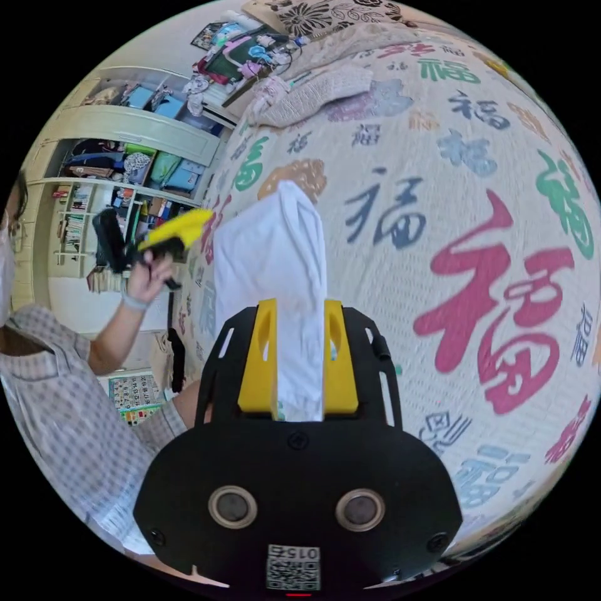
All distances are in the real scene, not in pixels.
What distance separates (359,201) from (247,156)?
1.359ft

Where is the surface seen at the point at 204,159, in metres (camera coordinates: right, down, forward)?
(-1.099, -1.637, 1.399)

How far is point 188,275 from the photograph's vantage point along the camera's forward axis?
62.8cm

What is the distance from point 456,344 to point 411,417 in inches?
3.75

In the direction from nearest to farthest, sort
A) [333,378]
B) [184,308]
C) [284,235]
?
[333,378] → [284,235] → [184,308]

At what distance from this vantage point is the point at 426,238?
6.02 inches

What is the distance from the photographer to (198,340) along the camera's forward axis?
0.52 metres

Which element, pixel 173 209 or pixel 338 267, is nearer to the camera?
pixel 338 267

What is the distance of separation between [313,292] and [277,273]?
8.0 cm

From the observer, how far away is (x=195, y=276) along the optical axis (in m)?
0.56

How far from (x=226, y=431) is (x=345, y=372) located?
0.05 metres

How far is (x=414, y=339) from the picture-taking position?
6.29 inches

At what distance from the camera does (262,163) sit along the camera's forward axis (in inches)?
13.60

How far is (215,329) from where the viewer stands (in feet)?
1.41

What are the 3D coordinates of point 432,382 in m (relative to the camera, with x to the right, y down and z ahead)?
(0.139, 0.083, 0.144)

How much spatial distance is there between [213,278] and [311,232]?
1.093ft

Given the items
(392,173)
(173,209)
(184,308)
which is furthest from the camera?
(173,209)

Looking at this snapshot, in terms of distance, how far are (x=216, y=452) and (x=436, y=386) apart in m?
0.20

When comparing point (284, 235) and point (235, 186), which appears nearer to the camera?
point (284, 235)

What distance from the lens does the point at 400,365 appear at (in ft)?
0.55

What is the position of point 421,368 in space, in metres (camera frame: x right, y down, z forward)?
(0.127, 0.067, 0.152)

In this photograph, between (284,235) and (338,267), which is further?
(284,235)

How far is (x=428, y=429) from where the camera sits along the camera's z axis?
138mm
